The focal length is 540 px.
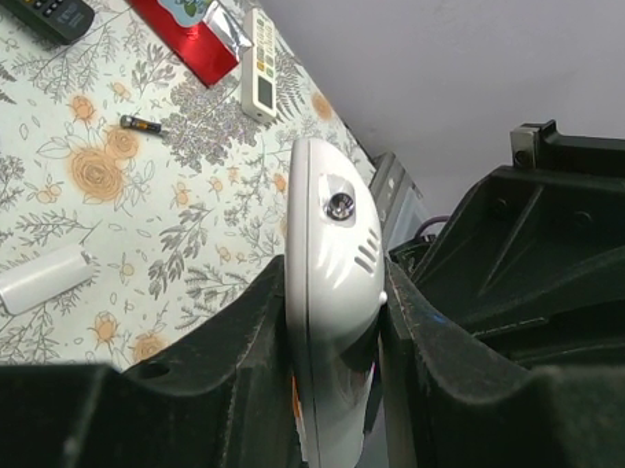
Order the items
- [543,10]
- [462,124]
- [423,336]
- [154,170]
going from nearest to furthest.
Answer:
[423,336]
[154,170]
[543,10]
[462,124]

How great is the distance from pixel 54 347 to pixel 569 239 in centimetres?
31.3

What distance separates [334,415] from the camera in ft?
0.411

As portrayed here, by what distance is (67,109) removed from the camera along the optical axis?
0.415 metres

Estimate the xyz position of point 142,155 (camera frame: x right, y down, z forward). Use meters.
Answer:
(-0.142, -0.066, 0.454)

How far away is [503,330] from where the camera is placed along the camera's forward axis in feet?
0.518

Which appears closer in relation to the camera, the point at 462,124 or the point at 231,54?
the point at 231,54

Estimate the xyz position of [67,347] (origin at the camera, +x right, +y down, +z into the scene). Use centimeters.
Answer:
(-15.7, 7.3, 35.8)

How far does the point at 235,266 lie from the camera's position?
495 mm

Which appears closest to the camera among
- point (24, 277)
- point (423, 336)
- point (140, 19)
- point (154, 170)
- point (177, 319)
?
point (423, 336)

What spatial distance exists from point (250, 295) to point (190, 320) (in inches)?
13.39

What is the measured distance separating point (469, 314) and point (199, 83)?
453 millimetres

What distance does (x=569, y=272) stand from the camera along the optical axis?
14.9cm

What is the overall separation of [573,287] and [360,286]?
0.082 meters

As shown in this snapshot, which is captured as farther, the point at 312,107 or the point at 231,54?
the point at 312,107

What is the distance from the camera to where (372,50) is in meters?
0.717

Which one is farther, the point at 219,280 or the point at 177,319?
the point at 219,280

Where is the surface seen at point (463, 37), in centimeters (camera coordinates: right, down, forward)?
(19.5, -25.3, 67.1)

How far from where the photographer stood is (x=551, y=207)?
17.8cm

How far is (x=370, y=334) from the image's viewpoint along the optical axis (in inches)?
4.32

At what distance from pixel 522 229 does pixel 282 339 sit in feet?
0.336

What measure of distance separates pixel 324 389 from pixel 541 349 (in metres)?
0.086

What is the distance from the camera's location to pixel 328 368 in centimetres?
10.8
